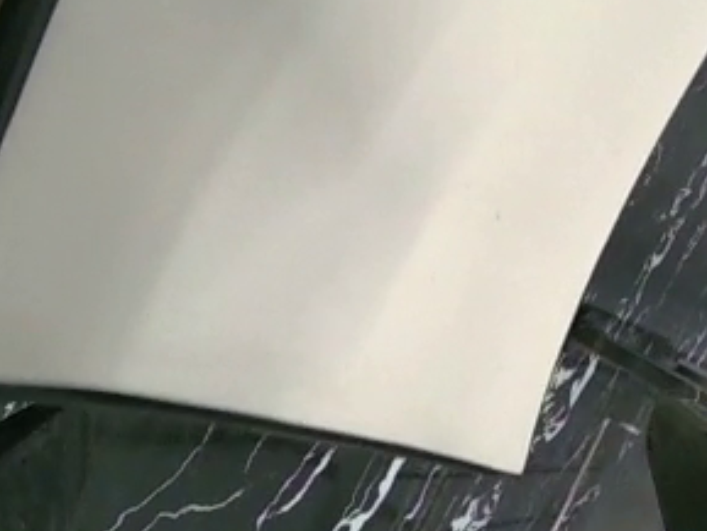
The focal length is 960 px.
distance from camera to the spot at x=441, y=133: 183 mm
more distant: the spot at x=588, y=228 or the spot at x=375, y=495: the spot at x=375, y=495
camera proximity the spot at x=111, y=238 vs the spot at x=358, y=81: the spot at x=111, y=238
